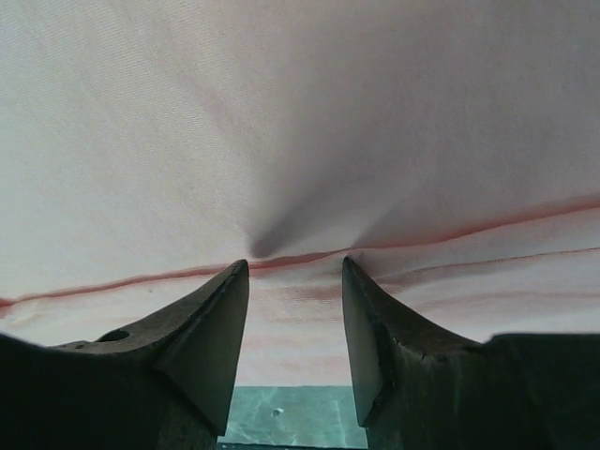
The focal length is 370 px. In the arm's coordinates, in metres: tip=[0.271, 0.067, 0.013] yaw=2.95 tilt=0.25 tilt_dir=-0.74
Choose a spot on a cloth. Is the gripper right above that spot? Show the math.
Cloth: pixel (415, 138)
Spot straight below the gripper: (296, 263)
Gap right in the picture ≈ 0.037 m
Gap up in the picture ≈ 0.061 m
Picture right, in the arm's axes = (cos(yaw), sin(yaw)) = (cos(2.95), sin(2.95)) = (-0.982, 0.190)
Picture up, in the arm's axes = (-sin(yaw), cos(yaw)) = (-0.190, -0.982)
Move = gap right · picture right + gap up · picture up = 0.037 · (-0.982, 0.190) + 0.061 · (-0.190, -0.982) = (-0.048, -0.053) m
Goal = tip + move = (0.271, 0.067) + (-0.048, -0.053) = (0.223, 0.014) m
Distance to move = √((-0.048)² + (-0.053)²) = 0.072 m
Lined up (within 0.02 m)? 0.072 ≥ 0.02, so no
